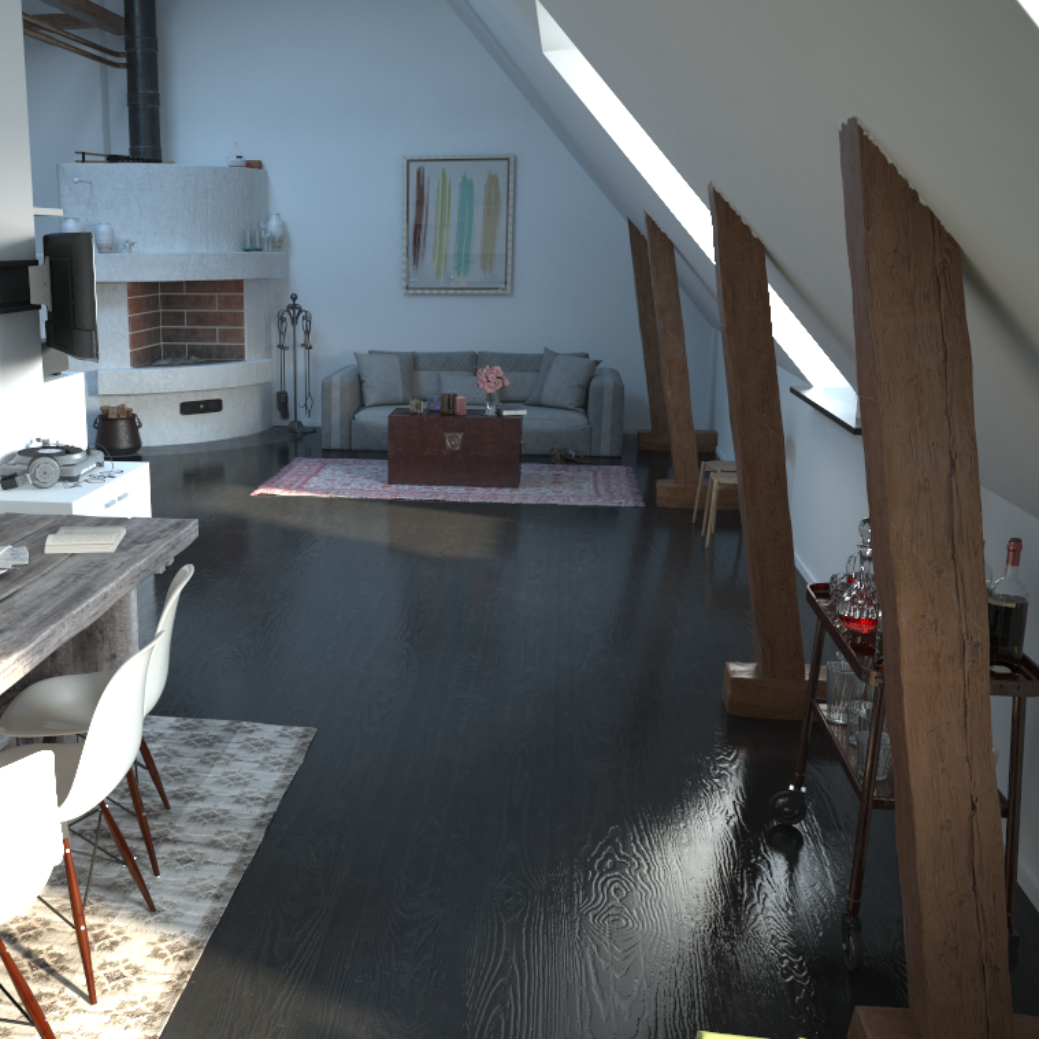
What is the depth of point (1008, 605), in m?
2.716
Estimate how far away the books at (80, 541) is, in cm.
368.1
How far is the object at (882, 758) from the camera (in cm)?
293.8
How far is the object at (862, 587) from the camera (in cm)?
303.1
